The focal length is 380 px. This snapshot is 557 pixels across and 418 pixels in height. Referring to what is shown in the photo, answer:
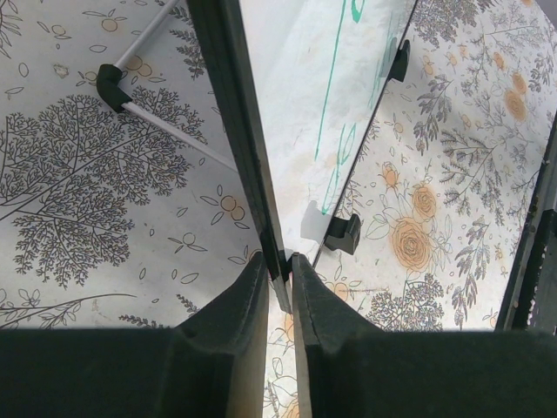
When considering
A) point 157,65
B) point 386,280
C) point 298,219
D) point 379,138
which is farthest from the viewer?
point 379,138

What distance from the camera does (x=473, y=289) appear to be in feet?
0.98

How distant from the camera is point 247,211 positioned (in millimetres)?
221

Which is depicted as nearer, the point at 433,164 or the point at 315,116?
the point at 315,116

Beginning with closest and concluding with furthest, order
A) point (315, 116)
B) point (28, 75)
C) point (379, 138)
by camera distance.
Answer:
point (315, 116) < point (28, 75) < point (379, 138)

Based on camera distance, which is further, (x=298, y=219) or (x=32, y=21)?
(x=32, y=21)

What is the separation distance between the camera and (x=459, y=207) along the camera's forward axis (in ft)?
1.04

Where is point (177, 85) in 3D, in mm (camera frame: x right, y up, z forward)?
(-59, 72, 221)

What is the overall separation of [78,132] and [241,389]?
0.563 feet

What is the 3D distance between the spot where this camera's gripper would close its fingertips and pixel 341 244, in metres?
0.08

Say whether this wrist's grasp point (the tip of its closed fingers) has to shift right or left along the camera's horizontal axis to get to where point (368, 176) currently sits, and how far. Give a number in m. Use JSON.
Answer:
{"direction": "right", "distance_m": 0.065}

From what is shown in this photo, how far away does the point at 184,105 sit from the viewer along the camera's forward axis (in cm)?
22.0

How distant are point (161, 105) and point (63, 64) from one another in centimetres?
5.0

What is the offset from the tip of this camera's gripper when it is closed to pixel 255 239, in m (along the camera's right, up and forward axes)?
(-0.015, 0.003, 0.070)

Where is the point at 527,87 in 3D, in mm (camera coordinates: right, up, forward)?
(302, 147, 443)

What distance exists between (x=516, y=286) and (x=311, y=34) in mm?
343

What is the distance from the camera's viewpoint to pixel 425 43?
0.36m

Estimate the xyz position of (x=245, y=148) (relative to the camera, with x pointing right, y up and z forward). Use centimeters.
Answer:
(-0.6, 1.1, 7.1)

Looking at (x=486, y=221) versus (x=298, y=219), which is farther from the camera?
(x=486, y=221)

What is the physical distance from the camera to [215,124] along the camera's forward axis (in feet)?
0.74

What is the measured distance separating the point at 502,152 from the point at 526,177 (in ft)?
0.14

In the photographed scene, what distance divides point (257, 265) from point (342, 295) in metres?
0.13

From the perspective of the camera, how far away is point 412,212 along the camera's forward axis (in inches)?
11.32

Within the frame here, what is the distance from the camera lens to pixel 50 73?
0.19 m

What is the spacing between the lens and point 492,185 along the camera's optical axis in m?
0.35

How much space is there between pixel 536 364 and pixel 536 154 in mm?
470

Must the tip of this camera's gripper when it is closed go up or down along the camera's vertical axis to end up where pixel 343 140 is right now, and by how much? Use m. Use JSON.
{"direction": "up", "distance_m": 0.051}
